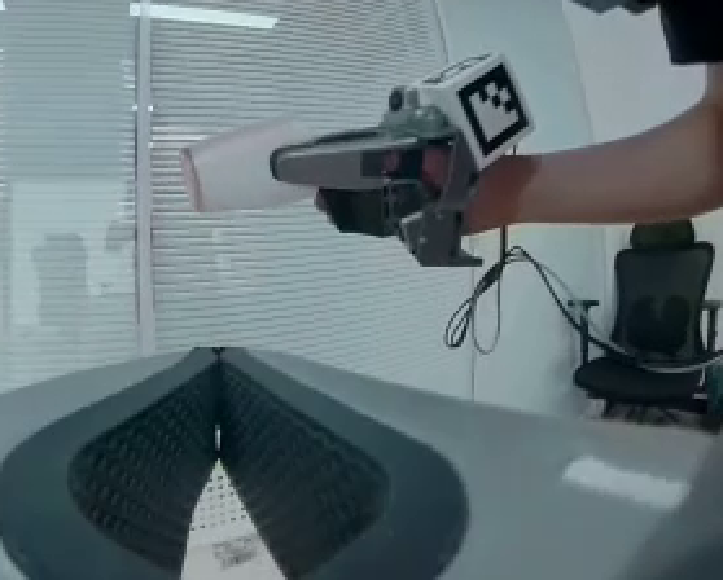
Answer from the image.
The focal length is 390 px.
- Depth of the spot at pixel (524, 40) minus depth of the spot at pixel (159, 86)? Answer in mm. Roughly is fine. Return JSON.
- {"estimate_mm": 879}
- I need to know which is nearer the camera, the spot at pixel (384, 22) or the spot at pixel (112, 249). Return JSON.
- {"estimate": "spot at pixel (112, 249)"}
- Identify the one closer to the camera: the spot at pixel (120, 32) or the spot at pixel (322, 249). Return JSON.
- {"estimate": "spot at pixel (120, 32)"}
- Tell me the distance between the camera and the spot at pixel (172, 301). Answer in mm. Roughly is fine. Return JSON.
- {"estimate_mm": 925}
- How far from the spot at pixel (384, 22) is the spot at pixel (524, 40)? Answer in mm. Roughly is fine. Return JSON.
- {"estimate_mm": 897}
